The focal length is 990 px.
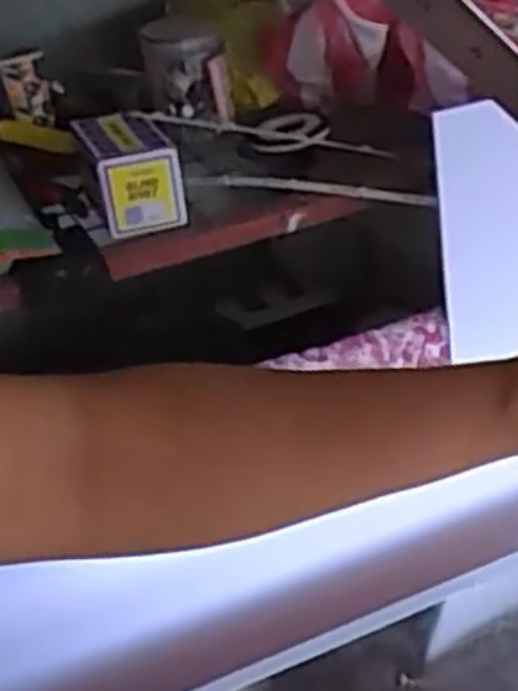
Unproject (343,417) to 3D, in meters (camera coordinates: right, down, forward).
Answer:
(0.041, 0.035, 0.472)

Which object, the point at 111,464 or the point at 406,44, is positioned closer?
the point at 111,464

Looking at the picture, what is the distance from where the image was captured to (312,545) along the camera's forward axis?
1.132 meters

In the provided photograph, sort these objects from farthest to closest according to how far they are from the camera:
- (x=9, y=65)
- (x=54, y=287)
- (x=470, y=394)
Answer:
1. (x=9, y=65)
2. (x=54, y=287)
3. (x=470, y=394)

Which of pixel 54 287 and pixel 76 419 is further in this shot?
pixel 54 287

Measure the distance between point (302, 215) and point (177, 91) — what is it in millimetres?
266

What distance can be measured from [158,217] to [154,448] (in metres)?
0.580

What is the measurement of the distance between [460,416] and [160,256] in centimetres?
60.8

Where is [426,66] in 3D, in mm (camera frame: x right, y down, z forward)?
(193, -314, 1146)

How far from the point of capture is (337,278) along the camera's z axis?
1.465 meters

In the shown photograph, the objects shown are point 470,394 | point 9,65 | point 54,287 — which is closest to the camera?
point 470,394

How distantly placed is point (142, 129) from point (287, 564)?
50.1 cm

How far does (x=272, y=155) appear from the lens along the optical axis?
1153mm

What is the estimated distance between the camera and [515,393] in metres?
0.451

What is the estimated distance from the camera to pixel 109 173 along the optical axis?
994mm

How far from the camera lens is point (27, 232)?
103.7 centimetres

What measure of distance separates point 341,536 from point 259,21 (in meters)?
0.641

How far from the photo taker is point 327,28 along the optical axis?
1.139 metres

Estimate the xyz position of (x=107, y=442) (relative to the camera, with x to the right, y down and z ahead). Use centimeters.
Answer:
(-6.9, 4.6, 46.2)

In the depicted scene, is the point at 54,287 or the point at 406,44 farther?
the point at 406,44

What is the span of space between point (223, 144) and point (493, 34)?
87.2cm

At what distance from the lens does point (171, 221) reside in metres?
1.025

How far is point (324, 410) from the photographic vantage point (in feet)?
1.555
